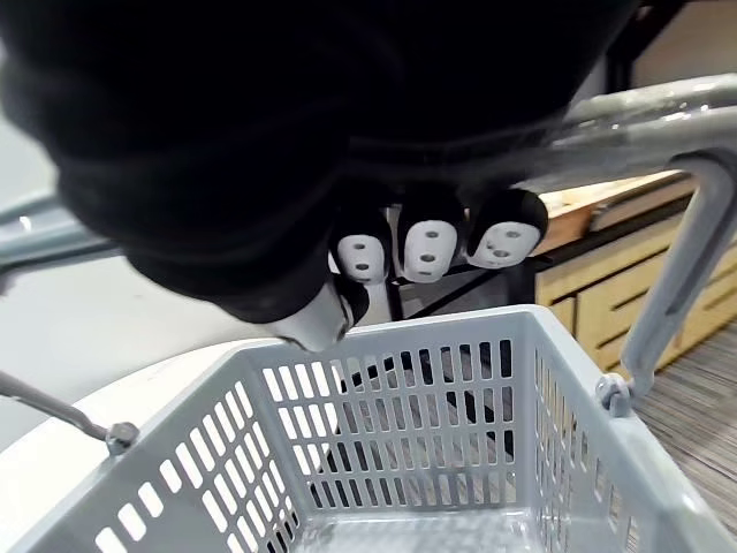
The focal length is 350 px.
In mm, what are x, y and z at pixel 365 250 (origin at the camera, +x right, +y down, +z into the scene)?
(2, -10, 87)

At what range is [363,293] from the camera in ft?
0.356

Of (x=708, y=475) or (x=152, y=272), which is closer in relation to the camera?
(x=152, y=272)

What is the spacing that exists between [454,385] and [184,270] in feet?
0.830

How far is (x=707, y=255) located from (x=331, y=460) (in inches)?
13.19

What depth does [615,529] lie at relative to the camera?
0.127 meters

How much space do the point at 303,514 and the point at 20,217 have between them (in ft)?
1.122

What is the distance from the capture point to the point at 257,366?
0.297 m

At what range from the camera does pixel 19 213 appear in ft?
0.281

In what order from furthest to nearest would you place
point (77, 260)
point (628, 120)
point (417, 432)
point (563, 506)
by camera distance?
1. point (417, 432)
2. point (563, 506)
3. point (77, 260)
4. point (628, 120)

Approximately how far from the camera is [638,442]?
0.117 metres

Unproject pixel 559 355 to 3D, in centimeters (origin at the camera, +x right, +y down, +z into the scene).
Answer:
(10.7, 3.5, 18.6)

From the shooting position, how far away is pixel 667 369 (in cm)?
118.7

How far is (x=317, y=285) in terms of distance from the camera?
78mm

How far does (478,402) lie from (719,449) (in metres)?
1.128

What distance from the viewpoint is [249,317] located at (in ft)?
0.251

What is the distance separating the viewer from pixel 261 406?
307 mm

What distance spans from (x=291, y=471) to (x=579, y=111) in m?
0.350

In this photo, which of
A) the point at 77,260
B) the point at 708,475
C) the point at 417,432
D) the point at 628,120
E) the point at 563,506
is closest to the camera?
the point at 628,120

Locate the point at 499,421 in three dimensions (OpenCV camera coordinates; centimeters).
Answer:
(11.2, 10.5, 27.9)

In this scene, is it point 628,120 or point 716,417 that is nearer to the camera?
point 628,120

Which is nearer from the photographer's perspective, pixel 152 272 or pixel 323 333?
pixel 152 272

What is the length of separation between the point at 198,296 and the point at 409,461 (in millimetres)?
350
